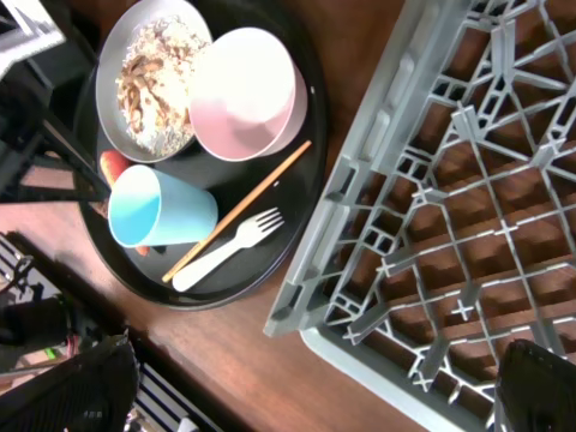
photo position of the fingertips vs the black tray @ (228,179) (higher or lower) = lower
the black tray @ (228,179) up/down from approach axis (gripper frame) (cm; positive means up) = -7.0
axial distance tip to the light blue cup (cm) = 24.1
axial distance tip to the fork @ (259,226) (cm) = 28.3
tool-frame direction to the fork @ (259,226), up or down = down
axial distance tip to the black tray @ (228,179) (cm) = 33.0
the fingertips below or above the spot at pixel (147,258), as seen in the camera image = below
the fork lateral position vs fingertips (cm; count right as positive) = -6.3
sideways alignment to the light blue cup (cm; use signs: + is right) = -14.0
